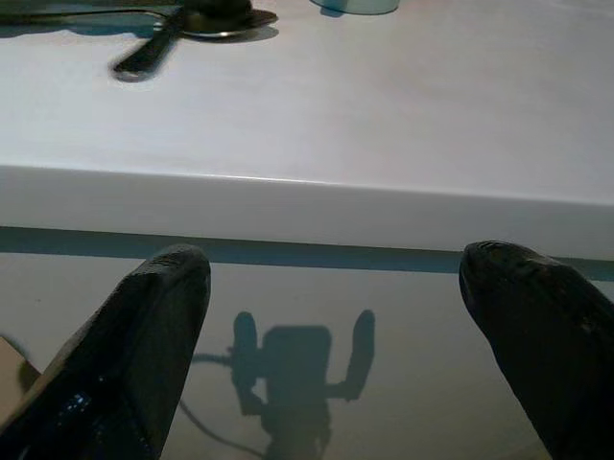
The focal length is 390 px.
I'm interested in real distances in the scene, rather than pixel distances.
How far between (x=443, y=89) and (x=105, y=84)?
0.179 metres

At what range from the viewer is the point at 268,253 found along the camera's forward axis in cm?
19.8

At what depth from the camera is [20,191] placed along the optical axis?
0.505ft

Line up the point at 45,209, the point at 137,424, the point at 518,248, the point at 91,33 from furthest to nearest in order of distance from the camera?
the point at 91,33 > the point at 45,209 > the point at 518,248 > the point at 137,424

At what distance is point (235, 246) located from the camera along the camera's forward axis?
0.194 m

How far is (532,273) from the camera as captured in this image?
7.6 centimetres

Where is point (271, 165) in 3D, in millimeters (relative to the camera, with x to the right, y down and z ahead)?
(-14, -24, 157)

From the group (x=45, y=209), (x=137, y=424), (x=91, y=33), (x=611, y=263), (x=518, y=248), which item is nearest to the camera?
(x=137, y=424)

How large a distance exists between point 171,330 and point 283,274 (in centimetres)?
13.4

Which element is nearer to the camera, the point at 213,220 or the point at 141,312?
the point at 141,312

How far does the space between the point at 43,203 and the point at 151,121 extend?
2.18 inches

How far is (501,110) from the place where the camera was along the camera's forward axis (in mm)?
208

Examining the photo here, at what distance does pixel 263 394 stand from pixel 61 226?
0.765ft

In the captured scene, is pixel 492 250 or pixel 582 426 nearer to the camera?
pixel 582 426

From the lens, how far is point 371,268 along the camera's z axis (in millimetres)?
206

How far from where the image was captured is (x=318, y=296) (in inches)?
8.92

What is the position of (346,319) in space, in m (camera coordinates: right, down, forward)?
(0.025, 0.060, 0.246)

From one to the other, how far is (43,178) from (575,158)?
22.8cm

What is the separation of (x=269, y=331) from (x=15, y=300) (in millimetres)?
152

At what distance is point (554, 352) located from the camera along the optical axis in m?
0.070

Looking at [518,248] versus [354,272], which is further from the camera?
[354,272]

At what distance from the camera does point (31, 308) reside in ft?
0.772

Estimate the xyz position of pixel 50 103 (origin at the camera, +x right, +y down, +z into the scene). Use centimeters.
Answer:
(-11.4, -5.4, 17.2)
